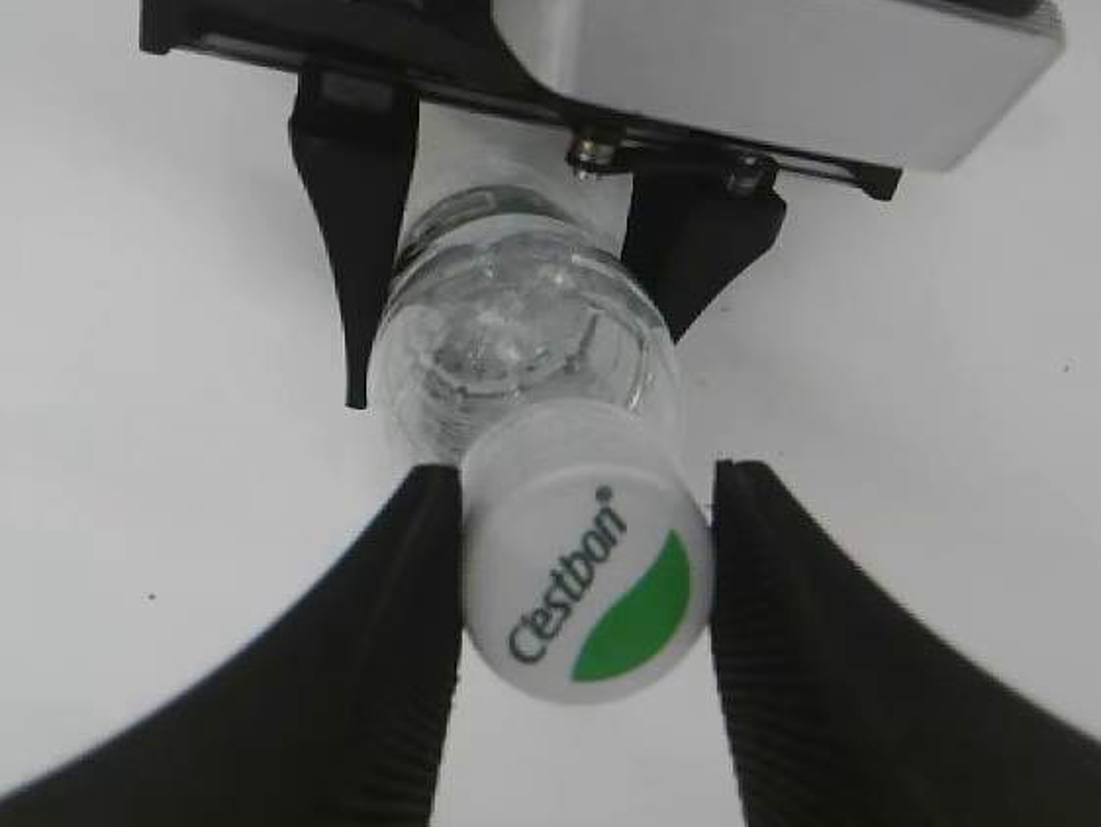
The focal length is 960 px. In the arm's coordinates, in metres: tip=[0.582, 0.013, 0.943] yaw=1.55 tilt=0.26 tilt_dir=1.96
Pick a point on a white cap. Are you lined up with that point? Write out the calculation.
White cap: pixel (586, 569)
Where the gripper would land: (591, 538)
Gap right in the picture ≈ -0.003 m
Gap up in the picture ≈ 0.002 m
Picture right, in the arm's axes = (cos(yaw), sin(yaw)) = (cos(1.55), sin(1.55)) = (0.021, 1.000)
Picture up, in the arm's axes = (-sin(yaw), cos(yaw)) = (-1.000, 0.021)
Move = gap right · picture right + gap up · picture up = -0.003 · (0.021, 1.000) + 0.002 · (-1.000, 0.021) = (-0.002, -0.003) m
Target = tip + move = (0.582, 0.013) + (-0.002, -0.003) = (0.580, 0.010) m
Distance to move = √((-0.002)² + (-0.003)²) = 0.004 m
Lined up (within 0.02 m)? 0.004 < 0.02, so yes
